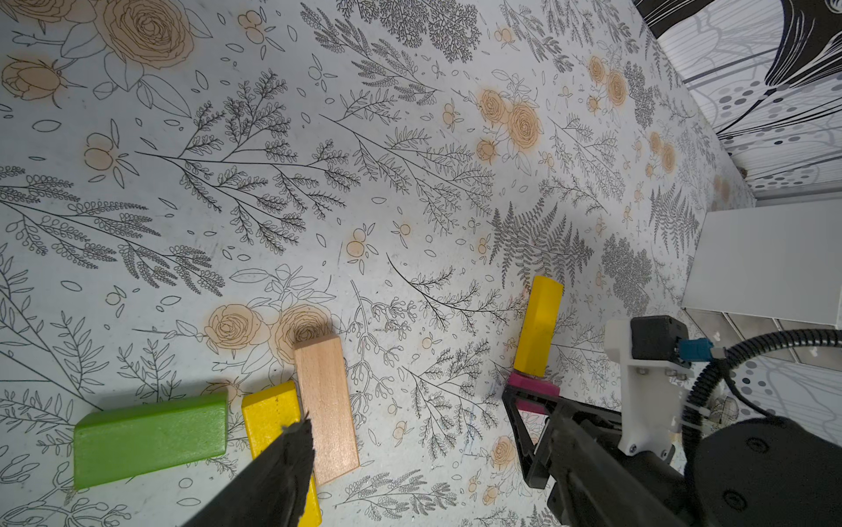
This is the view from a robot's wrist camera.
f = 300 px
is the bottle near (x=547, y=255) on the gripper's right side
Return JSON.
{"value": null}
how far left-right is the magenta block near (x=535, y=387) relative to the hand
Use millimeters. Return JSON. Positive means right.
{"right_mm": 106}
